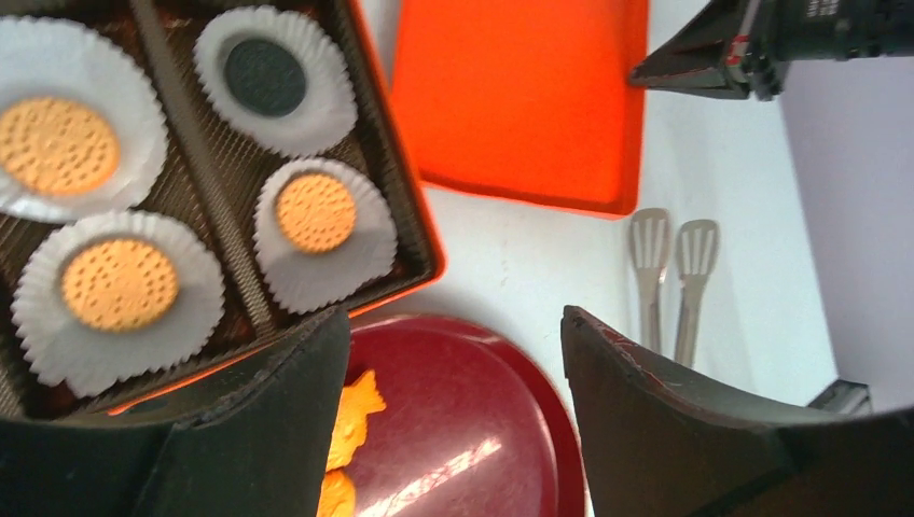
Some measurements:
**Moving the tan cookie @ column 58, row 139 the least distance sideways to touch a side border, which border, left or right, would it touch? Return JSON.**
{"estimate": "left"}

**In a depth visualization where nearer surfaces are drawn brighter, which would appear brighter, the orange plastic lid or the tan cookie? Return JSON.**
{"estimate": "the tan cookie"}

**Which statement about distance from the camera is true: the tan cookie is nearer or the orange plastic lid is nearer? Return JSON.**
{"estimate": "the tan cookie is nearer"}

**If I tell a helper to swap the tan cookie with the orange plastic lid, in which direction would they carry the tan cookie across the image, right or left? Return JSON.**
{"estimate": "right"}

